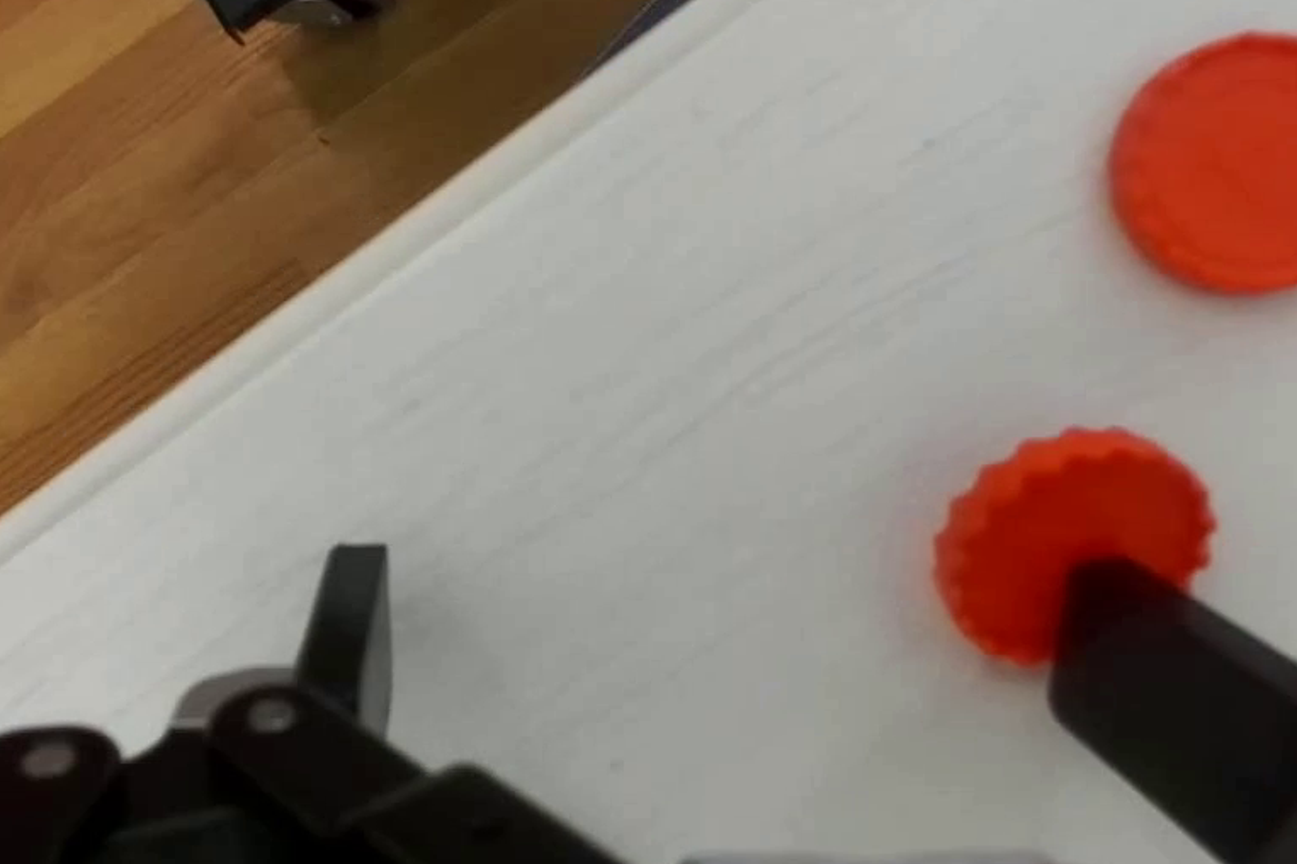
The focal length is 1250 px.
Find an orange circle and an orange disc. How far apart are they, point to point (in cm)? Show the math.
Orange circle: at (1010, 536), depth ≈ 15.1 cm
Orange disc: at (1255, 162), depth ≈ 15.0 cm
Offset across the image ≈ 5.4 cm
Depth offset = 15.1 - 15.0 = 0.1 cm
Total distance = √(offset across the image² + depth offset²) = √(5.4² + 0.1²) = 5.4 cm
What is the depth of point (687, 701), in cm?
16.2
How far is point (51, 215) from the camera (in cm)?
82.4
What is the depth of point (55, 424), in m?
0.83
